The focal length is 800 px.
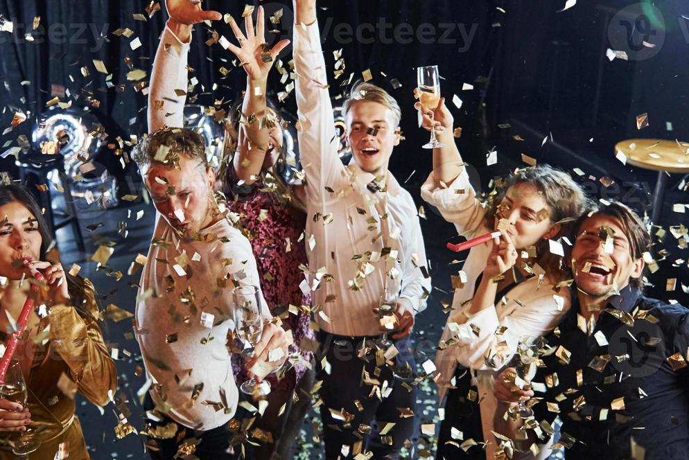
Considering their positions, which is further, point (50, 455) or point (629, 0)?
point (629, 0)

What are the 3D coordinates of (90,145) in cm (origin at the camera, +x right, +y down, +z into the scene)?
(-185, -62, 574)

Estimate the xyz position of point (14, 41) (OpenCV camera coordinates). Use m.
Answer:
(-2.64, -1.50, 6.27)

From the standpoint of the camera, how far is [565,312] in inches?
90.5

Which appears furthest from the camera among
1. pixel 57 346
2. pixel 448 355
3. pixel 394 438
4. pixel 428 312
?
pixel 428 312

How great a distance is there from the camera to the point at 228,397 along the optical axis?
2.37 metres

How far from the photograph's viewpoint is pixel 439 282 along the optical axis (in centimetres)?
500

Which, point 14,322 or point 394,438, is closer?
point 14,322

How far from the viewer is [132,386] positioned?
3.87 metres

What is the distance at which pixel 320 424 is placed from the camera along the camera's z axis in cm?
354

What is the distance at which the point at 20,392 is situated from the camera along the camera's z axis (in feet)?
6.19

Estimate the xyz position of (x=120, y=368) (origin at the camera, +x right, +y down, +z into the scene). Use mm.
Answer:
(-1128, 699, 4002)

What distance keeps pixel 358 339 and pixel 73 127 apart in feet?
11.7

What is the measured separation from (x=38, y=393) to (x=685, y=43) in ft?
16.5

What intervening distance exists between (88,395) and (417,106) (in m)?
1.55

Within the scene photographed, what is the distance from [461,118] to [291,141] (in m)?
2.78

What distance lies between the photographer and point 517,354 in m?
2.34

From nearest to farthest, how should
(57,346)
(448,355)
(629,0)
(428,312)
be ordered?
1. (57,346)
2. (448,355)
3. (428,312)
4. (629,0)

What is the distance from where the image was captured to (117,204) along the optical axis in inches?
254

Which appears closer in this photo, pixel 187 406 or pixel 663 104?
pixel 187 406

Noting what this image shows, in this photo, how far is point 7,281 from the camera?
2076 millimetres

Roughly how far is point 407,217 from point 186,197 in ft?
2.71

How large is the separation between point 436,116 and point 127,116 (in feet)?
14.9
